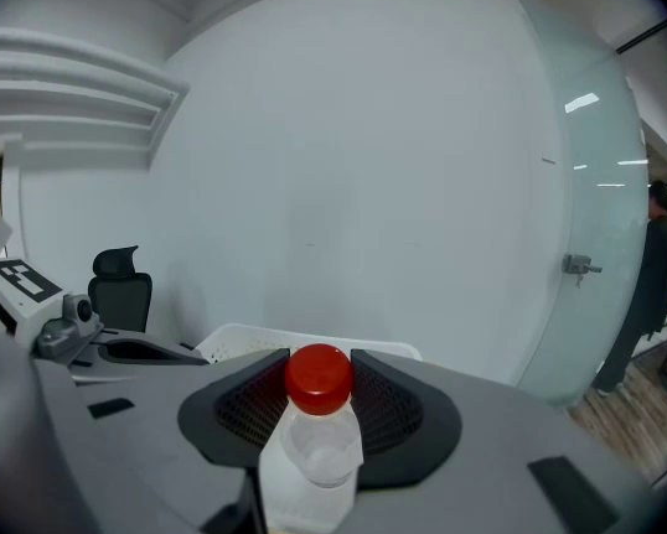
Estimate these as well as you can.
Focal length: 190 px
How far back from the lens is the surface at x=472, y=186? Depth: 582 millimeters.
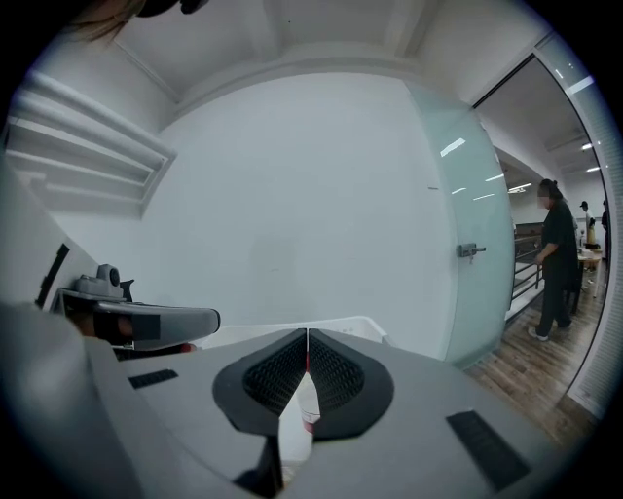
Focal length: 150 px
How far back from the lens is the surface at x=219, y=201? Depth: 804 millimeters.
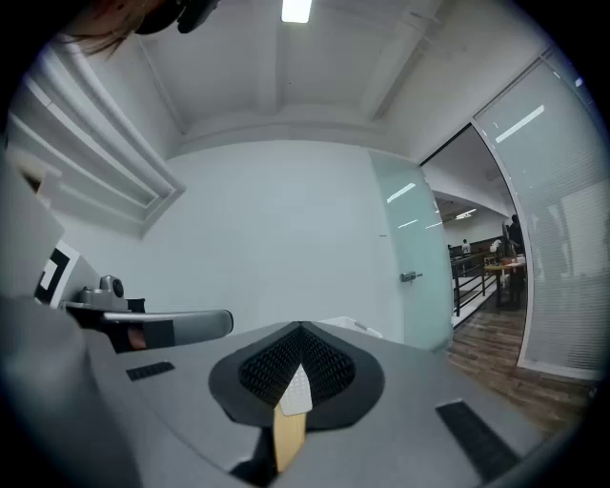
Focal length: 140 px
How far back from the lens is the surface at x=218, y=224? Depth: 1057 millimeters.
